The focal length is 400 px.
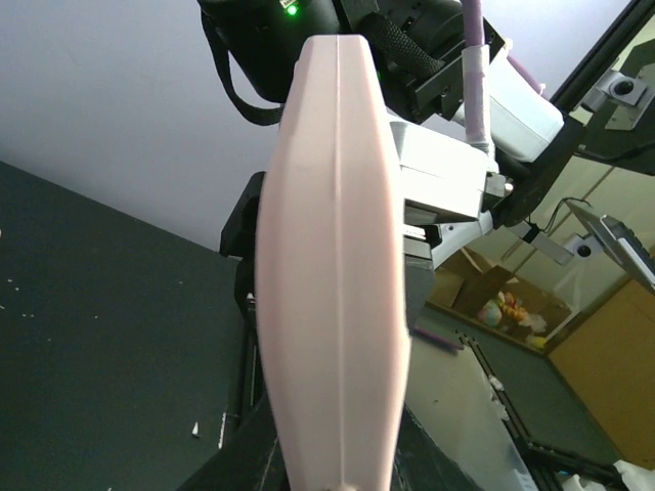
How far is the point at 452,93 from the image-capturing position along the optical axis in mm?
230

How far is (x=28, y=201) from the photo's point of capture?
1.784ft

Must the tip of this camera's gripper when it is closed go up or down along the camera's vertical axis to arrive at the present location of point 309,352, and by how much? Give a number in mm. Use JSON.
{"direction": "up", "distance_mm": 19}

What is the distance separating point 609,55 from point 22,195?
35.62 inches

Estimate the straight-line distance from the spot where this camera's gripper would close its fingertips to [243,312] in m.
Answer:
0.120

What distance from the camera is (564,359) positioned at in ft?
10.958

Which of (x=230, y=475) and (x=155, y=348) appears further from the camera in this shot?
(x=155, y=348)

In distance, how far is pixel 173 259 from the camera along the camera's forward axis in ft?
2.027

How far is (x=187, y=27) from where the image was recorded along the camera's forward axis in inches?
22.78

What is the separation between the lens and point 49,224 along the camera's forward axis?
20.96 inches

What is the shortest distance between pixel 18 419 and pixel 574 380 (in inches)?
146.55

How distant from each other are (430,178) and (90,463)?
37.9 centimetres

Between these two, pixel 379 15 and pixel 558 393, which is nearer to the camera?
pixel 379 15

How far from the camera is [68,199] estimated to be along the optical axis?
59.2cm

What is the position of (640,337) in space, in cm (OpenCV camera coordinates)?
(225.7, 64.2, 288.0)

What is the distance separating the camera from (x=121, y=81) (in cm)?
60.3

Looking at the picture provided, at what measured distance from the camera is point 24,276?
0.448m

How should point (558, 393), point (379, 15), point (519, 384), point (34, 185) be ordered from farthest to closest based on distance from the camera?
point (558, 393) > point (519, 384) > point (34, 185) > point (379, 15)

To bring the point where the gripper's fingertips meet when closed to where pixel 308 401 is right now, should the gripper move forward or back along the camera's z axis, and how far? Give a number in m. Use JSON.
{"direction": "back", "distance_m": 0.041}

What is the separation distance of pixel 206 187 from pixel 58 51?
282mm

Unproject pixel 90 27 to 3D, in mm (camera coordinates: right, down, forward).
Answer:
(-338, -314, 564)

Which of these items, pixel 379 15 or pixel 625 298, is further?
pixel 625 298

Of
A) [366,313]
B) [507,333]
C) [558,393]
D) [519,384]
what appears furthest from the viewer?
[507,333]

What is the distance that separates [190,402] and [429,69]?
0.405 m

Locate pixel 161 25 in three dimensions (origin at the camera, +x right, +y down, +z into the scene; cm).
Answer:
(-24.1, -32.2, 57.3)

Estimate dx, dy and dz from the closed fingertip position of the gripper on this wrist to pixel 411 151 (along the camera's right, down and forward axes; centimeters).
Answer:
(2.6, -6.4, 3.1)

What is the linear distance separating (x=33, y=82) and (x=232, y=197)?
1.101 feet
